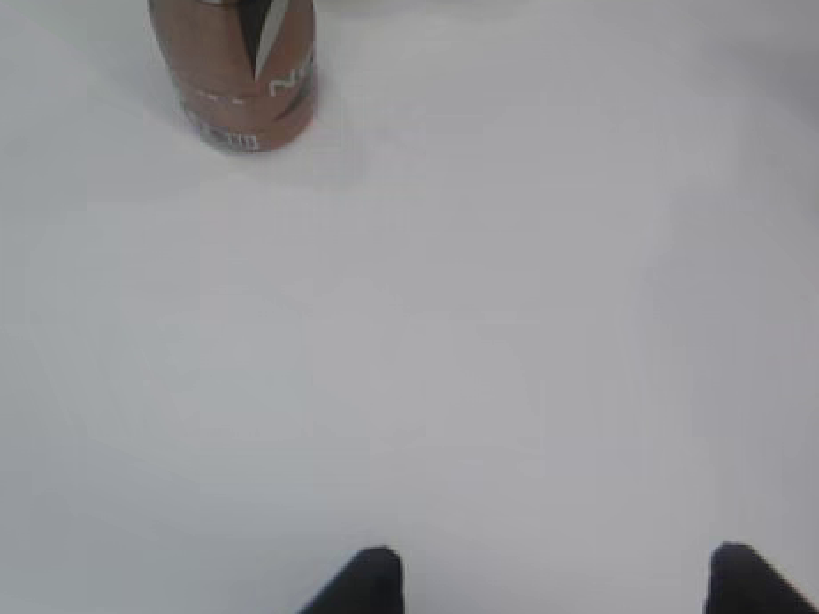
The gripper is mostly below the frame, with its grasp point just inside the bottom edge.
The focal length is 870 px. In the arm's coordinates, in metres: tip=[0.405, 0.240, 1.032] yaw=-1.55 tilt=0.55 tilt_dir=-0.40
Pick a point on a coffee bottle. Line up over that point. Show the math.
Coffee bottle: at (239, 41)
Spot straight below the gripper: (402, 529)
Error right in the picture ≈ -0.066 m
Error up in the picture ≈ 0.166 m
Picture right, in the arm's axes = (cos(yaw), sin(yaw)) = (cos(-1.55), sin(-1.55)) = (0.021, -1.000)
Picture up, in the arm's axes = (-sin(yaw), cos(yaw)) = (1.000, 0.021)
Move = error right × picture right + error up × picture up = -0.066 × (0.021, -1.000) + 0.166 × (1.000, 0.021) = (0.165, 0.069) m
New position = tip + move = (0.405, 0.240) + (0.165, 0.069) = (0.570, 0.309) m
Length of the move = √(0.165² + 0.069²) = 0.179 m
Lined up before moving (within 0.02 m)? 0.179 ≥ 0.02, so no
